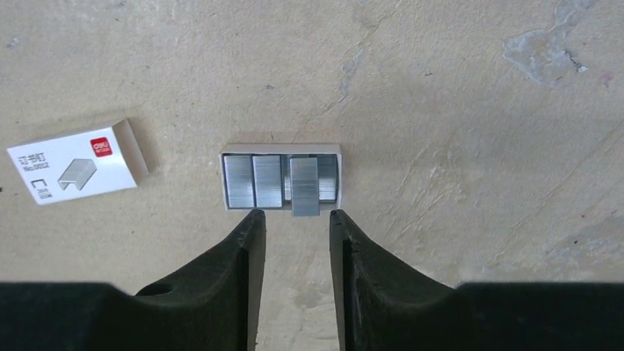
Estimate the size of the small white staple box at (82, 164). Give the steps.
Actual size ≈ 5.6 cm
Edge pixels: (23, 179), (140, 150)
Apparent size = √((140 − 23)² + (179 − 150)²) = 121 px
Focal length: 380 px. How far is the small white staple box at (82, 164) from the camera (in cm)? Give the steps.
Distance from the camera = focal length × actual size ÷ apparent size = 380 × 5.6 ÷ 121 = 17.6 cm
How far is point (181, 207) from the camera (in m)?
0.200
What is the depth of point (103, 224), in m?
0.207
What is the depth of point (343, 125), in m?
0.177
